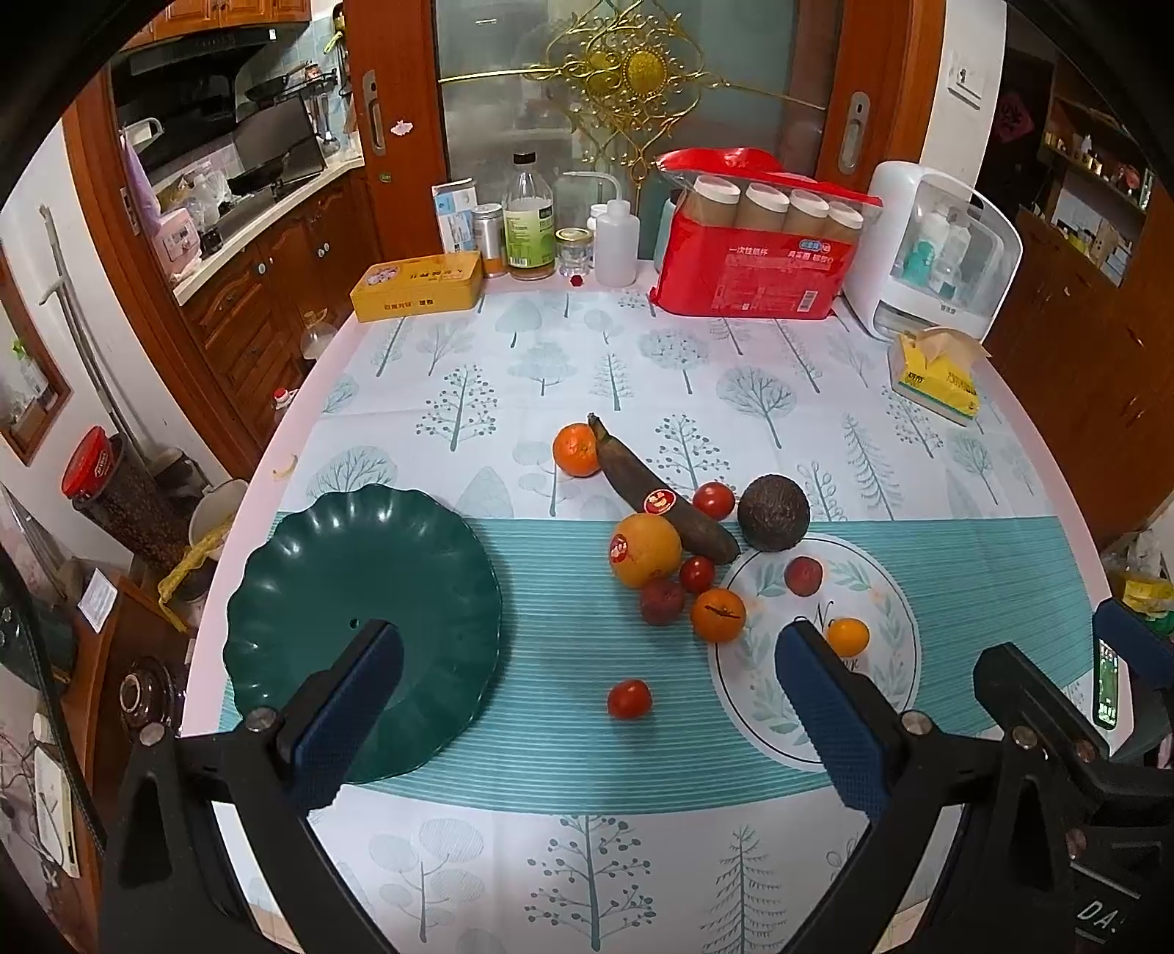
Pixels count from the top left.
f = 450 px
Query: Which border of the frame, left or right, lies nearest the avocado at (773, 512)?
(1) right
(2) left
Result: 1
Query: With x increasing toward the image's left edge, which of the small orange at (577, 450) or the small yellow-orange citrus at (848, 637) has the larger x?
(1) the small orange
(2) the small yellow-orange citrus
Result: 1
